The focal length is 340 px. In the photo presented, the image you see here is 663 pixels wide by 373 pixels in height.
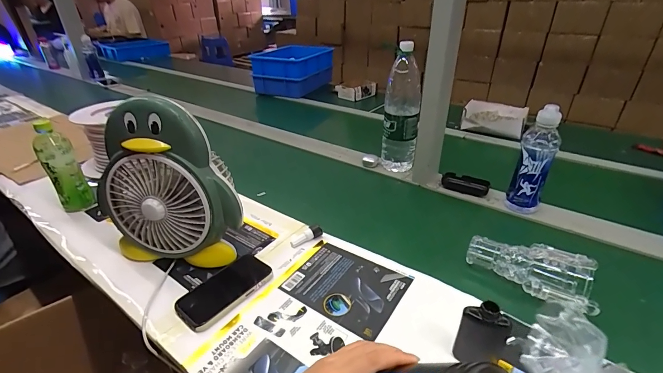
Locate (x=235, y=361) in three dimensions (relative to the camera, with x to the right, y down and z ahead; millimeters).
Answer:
(-132, 239, 460)

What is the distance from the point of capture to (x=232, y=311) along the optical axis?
0.529m

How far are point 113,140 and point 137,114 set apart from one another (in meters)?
0.064

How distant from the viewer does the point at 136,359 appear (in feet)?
2.664

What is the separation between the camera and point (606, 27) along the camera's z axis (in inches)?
85.19

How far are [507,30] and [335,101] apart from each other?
5.520 ft

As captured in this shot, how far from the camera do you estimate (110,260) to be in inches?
25.66

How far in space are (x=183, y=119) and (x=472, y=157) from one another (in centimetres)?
83.7

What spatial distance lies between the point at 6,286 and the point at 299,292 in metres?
1.093

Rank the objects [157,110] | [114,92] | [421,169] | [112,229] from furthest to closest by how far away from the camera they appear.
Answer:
[114,92] > [421,169] > [112,229] > [157,110]

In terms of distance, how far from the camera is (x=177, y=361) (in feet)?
1.522

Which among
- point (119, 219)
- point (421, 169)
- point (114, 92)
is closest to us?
point (119, 219)

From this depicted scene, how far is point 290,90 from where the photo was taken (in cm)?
163.6

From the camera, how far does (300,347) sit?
0.478 meters

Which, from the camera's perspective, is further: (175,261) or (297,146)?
(297,146)

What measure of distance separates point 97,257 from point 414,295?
0.610m

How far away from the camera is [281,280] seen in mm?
586

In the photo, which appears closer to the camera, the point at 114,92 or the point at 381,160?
the point at 381,160

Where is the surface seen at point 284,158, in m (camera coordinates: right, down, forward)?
(-0.166, -0.097, 1.186)

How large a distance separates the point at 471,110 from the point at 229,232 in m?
0.950

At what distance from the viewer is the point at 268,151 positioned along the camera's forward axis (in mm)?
1201

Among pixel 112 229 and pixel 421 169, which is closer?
pixel 112 229

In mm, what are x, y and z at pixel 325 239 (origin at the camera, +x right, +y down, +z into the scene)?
(-13, 107, 673)
